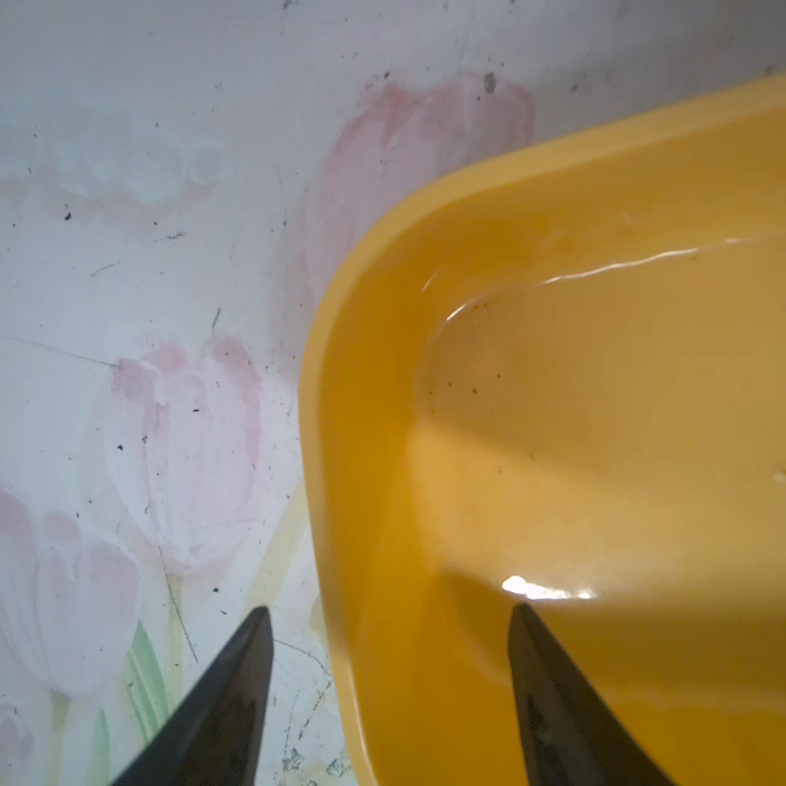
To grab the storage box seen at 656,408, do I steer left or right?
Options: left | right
right
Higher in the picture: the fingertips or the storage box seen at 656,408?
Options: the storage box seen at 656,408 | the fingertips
the storage box seen at 656,408
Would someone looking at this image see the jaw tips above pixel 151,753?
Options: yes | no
yes
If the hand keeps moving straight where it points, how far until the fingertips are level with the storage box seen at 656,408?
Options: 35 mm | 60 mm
60 mm
